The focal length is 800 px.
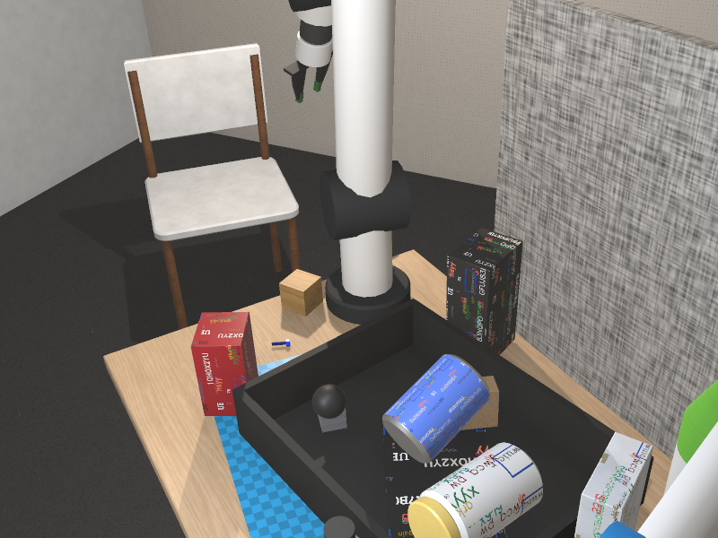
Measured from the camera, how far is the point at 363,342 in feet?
3.62

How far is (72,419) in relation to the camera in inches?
93.12

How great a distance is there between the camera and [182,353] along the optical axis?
3.899ft

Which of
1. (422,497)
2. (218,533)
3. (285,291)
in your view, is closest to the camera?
(422,497)

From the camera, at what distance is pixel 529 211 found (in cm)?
139.1

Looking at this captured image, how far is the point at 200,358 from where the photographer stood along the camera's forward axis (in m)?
1.01

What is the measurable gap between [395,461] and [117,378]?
43.8cm

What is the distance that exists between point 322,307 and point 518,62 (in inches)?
19.91

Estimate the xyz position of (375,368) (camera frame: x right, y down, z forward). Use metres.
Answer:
(0.023, 0.140, 1.134)

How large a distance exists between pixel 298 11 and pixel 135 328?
169.0cm

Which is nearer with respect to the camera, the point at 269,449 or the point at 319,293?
the point at 269,449

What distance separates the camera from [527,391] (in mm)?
999

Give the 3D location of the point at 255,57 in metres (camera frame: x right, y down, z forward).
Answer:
(-0.328, -0.669, 2.541)

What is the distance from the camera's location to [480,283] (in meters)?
1.05

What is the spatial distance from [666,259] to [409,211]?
37.2cm

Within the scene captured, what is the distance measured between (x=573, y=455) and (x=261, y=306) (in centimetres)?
54.5

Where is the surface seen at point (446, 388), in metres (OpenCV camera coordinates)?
(0.098, 0.134, 0.894)

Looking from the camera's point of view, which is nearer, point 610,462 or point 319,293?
point 610,462

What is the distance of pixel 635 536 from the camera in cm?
45.7

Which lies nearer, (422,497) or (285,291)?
(422,497)

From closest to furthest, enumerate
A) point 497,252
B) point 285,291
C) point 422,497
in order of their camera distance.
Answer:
point 422,497 < point 497,252 < point 285,291

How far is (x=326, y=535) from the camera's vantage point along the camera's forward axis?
0.75 metres

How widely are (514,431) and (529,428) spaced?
20 millimetres
